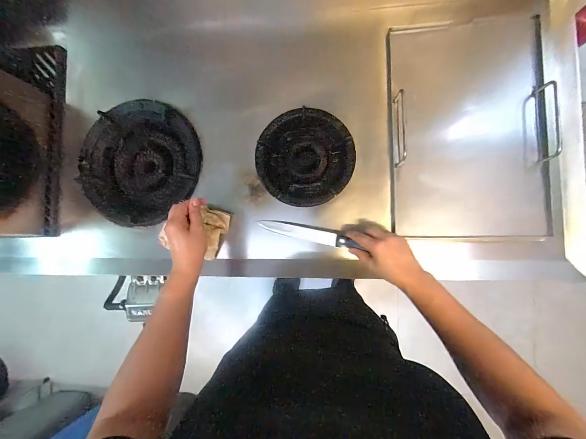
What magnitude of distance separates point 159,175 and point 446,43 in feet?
2.37

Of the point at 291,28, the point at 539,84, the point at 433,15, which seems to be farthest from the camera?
the point at 291,28

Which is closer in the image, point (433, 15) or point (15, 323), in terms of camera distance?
point (433, 15)

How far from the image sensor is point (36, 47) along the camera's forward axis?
65.3 cm

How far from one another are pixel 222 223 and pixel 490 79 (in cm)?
63.7

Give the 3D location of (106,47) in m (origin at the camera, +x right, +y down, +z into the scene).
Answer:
(-0.448, -0.412, 0.642)

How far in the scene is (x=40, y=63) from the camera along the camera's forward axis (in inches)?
26.02

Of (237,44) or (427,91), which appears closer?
(427,91)

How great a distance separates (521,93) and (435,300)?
45.4cm

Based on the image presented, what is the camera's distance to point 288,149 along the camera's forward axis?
1.923 feet

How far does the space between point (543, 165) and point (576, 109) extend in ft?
0.43

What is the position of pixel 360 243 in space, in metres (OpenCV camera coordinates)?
(0.121, 0.043, 0.482)

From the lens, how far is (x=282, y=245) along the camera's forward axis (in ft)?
2.52

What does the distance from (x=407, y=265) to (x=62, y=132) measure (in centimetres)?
83.1

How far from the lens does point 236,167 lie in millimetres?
676

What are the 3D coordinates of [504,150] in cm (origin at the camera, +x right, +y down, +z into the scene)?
(42.1, -13.7, 53.3)

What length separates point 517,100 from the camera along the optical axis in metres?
0.54

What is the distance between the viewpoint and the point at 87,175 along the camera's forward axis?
62.7 centimetres

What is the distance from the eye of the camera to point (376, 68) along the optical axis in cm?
65.0

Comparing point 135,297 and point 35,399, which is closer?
point 135,297

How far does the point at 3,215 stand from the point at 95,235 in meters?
1.06

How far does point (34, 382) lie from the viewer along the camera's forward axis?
1.61 metres

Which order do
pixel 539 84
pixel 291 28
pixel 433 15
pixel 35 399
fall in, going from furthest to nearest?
pixel 35 399, pixel 291 28, pixel 433 15, pixel 539 84
